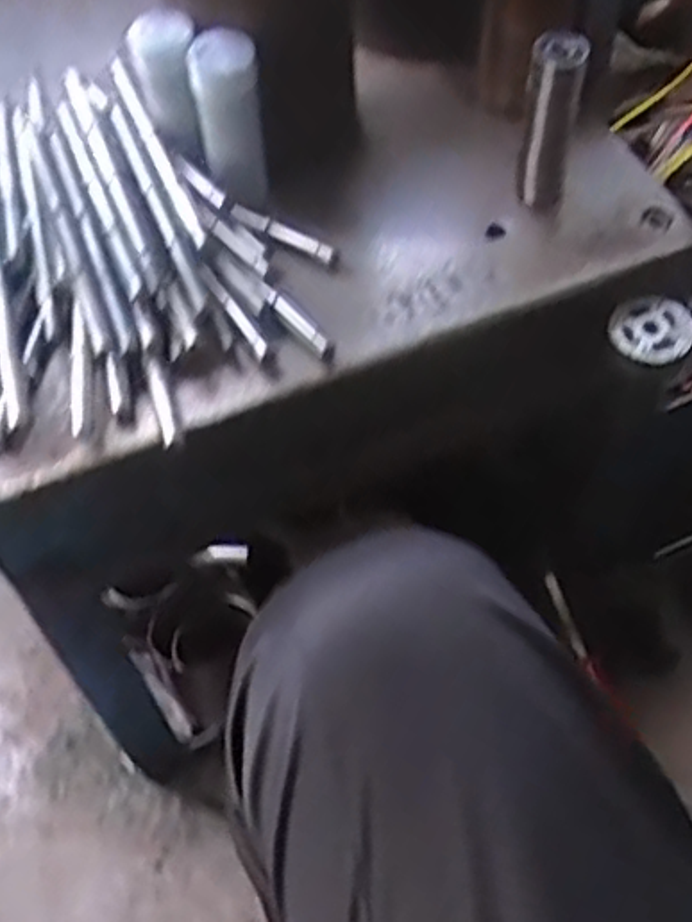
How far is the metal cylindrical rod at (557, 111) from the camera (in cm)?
60.3
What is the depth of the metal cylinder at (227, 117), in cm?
59.0
